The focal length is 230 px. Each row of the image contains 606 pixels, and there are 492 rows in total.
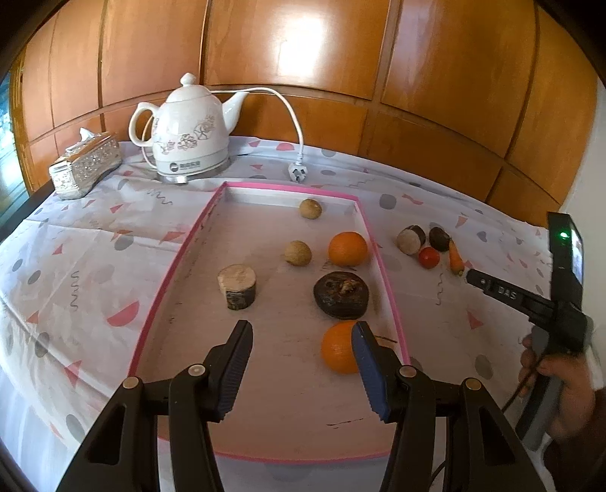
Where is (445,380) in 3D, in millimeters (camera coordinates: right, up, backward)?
(132, -107, -163)

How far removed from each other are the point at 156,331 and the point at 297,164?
33.5 centimetres

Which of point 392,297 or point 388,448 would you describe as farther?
point 392,297

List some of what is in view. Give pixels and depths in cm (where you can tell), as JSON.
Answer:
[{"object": "white floral electric kettle", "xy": [189, 132], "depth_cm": 30.1}, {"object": "dark round root", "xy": [341, 293], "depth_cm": 18.8}, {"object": "silver tissue box", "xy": [85, 164]}, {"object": "pink-rimmed tray", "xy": [360, 412], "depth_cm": 13.9}]

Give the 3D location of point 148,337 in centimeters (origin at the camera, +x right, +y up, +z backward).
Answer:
(-11.1, -5.4, -13.6)

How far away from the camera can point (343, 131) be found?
1.449ft

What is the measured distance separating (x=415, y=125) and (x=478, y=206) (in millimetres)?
271

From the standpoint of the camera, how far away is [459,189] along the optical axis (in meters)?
0.478

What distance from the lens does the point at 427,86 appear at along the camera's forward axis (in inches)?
12.99

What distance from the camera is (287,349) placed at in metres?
0.172

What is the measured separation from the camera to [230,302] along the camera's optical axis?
183mm

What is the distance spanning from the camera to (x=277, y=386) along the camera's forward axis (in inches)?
5.86

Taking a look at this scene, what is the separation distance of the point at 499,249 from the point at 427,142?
28.7cm

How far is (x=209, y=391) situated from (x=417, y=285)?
0.250 m

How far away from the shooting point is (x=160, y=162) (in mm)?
331

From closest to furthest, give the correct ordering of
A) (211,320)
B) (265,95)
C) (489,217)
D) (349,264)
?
1. (211,320)
2. (349,264)
3. (265,95)
4. (489,217)

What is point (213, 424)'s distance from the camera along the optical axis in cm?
12.0
